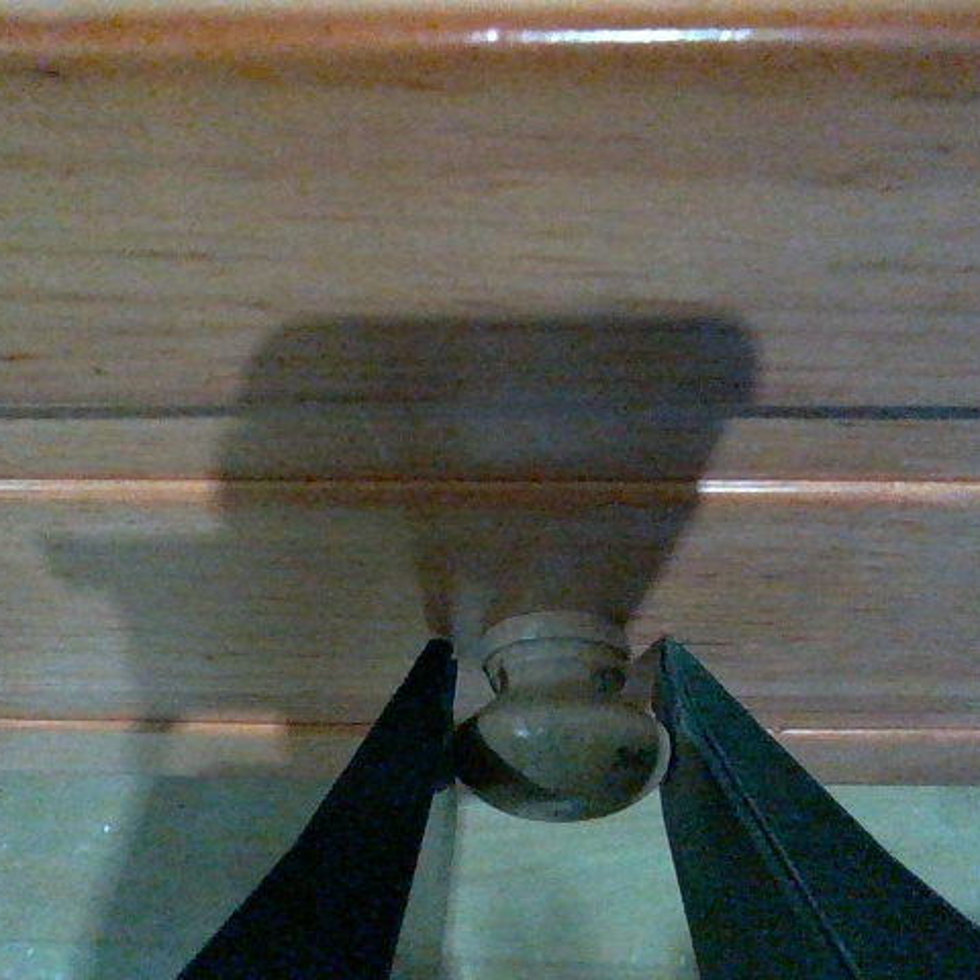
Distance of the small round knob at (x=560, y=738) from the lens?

~0.083 meters

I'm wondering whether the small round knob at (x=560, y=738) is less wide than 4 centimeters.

yes

